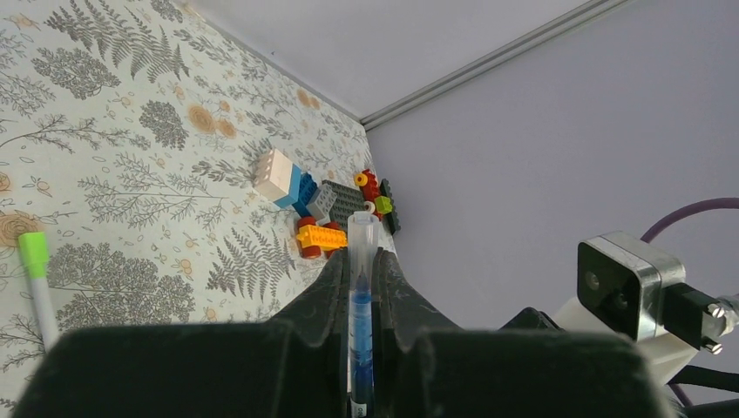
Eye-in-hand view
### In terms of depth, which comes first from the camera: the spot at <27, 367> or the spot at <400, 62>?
Of the spot at <27, 367> and the spot at <400, 62>, the one in front from the camera's view is the spot at <27, 367>.

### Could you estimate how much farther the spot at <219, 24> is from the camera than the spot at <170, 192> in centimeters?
Along the viewing axis, the spot at <219, 24> lies beyond the spot at <170, 192> by 18.4 centimeters.

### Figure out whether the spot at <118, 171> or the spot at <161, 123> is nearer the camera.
Between the spot at <161, 123> and the spot at <118, 171>, the one that comes first in depth is the spot at <118, 171>.

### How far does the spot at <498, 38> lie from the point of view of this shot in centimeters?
From the lens, the spot at <498, 38> is about 82.0 centimeters away.

